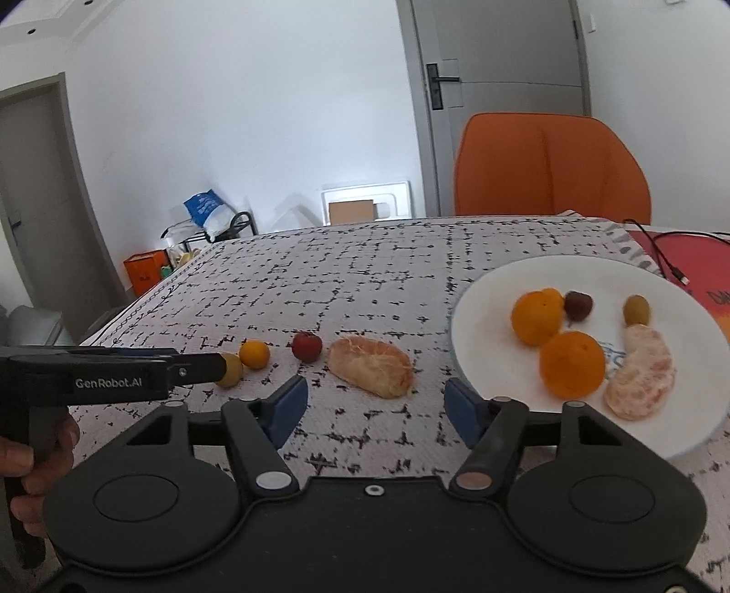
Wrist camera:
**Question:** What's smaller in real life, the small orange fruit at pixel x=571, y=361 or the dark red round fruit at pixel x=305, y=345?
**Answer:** The dark red round fruit.

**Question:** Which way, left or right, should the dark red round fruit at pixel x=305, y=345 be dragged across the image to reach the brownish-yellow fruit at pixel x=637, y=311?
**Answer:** Right.

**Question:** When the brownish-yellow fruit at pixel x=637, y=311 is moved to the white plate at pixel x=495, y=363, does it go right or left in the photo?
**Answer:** Left.

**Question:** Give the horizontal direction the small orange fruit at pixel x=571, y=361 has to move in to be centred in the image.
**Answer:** Left.

